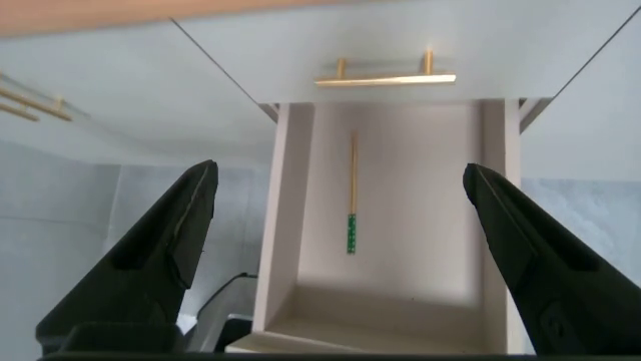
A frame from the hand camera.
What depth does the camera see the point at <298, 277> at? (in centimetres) 60.2
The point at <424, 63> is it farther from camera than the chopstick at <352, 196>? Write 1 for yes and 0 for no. 0
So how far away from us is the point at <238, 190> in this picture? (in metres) 1.071
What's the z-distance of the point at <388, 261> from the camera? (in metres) 0.572
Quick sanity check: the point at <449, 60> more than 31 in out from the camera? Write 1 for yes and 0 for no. 0
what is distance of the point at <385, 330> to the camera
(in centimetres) 55.5
